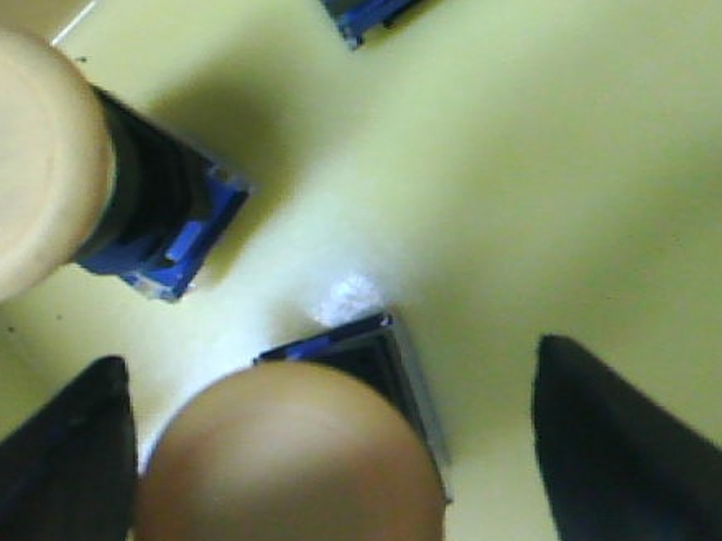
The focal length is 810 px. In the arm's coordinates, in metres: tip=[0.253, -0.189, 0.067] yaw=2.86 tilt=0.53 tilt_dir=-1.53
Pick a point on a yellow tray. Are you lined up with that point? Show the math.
Yellow tray: at (596, 147)
Going straight down, the gripper lands at: (346, 412)
Error right in the image ≈ 0.044 m
Error up in the image ≈ 0.046 m
Image right, in the arm's axes = (cos(yaw), sin(yaw)) = (cos(2.86), sin(2.86)) = (-0.961, 0.278)
Image up, in the arm's axes = (-sin(yaw), cos(yaw)) = (-0.278, -0.961)
Move = error right × image right + error up × image up = 0.044 × (-0.961, 0.278) + 0.046 × (-0.278, -0.961) = (-0.055, -0.032) m
Target = tip + move = (0.253, -0.189) + (-0.055, -0.032) = (0.198, -0.221) m
Distance to move = √((-0.055)² + (-0.032)²) = 0.064 m
Lined up (within 0.02 m)? 0.064 ≥ 0.02, so no
